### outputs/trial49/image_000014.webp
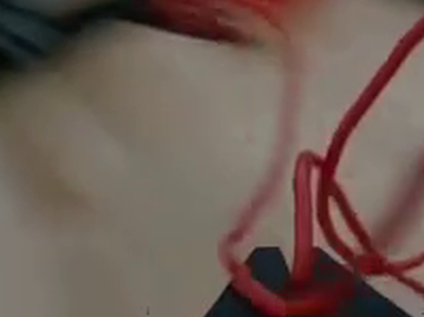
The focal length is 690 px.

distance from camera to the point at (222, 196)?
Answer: 48.3 centimeters
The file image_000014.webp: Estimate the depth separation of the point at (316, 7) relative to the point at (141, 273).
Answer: 21.5 centimeters
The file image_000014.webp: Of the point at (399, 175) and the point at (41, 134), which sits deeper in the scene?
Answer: the point at (41, 134)
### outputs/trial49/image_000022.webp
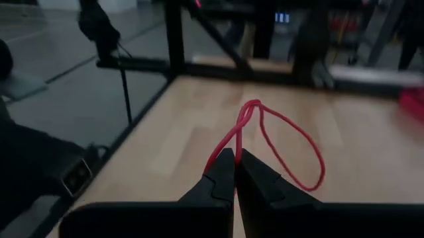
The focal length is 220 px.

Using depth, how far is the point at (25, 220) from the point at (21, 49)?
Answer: 384.4 centimeters
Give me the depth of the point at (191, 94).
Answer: 56.9 centimeters
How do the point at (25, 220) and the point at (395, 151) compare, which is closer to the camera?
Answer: the point at (25, 220)
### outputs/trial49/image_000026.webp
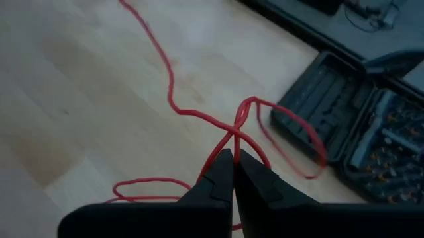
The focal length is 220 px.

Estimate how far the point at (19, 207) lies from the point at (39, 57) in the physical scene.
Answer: 18.5 centimeters
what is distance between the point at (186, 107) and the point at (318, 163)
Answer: 16.8 centimeters
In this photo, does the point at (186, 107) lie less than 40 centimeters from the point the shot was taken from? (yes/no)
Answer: yes
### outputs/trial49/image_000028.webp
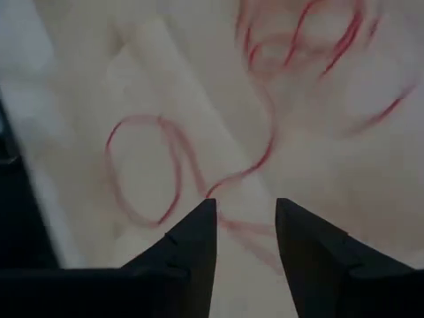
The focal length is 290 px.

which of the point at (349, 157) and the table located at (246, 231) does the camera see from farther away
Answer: the table located at (246, 231)
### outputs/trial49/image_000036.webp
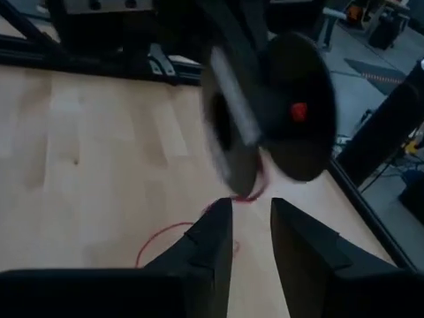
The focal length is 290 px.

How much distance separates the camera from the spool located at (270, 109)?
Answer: 12.8 centimeters
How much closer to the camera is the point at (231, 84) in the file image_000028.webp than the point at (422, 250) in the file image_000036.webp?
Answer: 147.9 centimeters
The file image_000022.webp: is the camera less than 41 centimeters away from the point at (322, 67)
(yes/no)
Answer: no
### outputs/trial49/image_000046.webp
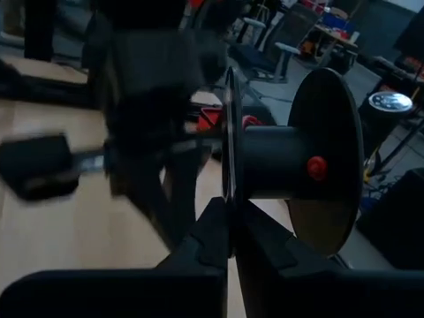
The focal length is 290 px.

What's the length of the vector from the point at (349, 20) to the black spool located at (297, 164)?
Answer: 618.8 centimeters
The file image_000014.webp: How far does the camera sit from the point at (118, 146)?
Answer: 56.2 centimeters
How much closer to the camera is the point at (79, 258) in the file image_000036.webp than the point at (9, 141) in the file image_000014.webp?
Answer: 27.7 centimeters
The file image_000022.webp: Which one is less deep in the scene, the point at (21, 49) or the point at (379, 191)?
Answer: the point at (379, 191)
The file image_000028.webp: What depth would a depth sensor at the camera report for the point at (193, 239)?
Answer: 7.0 centimeters
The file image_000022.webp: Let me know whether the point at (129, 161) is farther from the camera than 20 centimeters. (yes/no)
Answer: yes
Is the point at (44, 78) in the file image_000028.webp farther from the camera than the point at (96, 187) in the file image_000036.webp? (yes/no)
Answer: no
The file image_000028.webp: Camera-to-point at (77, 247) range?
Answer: 30.8 centimeters
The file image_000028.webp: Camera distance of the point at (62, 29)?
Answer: 33.4 centimeters
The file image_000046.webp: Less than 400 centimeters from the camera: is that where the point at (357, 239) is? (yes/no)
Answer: yes
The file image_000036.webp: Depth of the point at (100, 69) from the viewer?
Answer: 58.7 centimeters
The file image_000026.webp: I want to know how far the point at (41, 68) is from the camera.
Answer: 26.2 centimeters
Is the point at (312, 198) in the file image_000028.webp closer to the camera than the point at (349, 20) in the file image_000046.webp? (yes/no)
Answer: yes
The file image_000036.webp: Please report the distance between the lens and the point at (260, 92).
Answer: 13.4 centimeters
